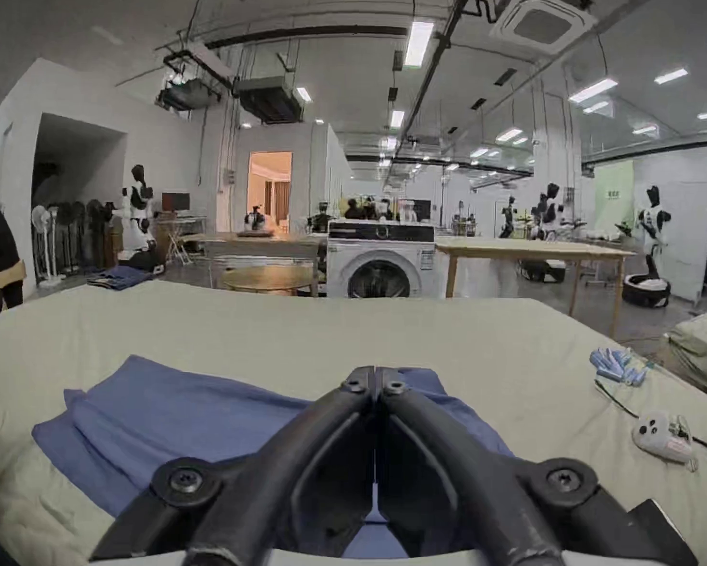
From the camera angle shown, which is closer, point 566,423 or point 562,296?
point 566,423

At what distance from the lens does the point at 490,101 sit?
22.488 ft

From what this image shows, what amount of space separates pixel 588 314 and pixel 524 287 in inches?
56.89

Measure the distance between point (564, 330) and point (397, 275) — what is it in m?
0.94

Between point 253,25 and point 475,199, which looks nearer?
point 253,25

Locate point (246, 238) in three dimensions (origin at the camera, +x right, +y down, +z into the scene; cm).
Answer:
(-65.5, -25.6, 156.7)

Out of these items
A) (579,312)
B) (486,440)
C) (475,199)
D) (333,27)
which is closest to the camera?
(486,440)

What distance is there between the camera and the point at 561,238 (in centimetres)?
330.8

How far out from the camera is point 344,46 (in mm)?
4932

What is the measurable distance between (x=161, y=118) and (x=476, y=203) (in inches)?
323.73

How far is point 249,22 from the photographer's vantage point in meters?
3.38

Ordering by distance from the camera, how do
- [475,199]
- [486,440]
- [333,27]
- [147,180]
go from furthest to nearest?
[475,199] → [147,180] → [333,27] → [486,440]

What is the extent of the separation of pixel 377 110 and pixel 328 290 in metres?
8.25

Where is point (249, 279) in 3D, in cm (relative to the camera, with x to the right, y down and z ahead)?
(-72.5, -1.3, 181.7)

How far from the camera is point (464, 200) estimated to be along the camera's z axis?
724.9 cm

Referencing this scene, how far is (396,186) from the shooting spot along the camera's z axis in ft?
25.57

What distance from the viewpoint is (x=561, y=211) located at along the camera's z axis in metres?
3.16

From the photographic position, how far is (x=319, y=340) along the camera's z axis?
2.218 feet

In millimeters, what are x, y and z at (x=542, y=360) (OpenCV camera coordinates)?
(437, 196, 528)

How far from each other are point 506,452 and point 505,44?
731.4 cm

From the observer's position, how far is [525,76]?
5.01 metres

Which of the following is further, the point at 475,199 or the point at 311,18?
the point at 475,199

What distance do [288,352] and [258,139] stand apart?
6.64 meters
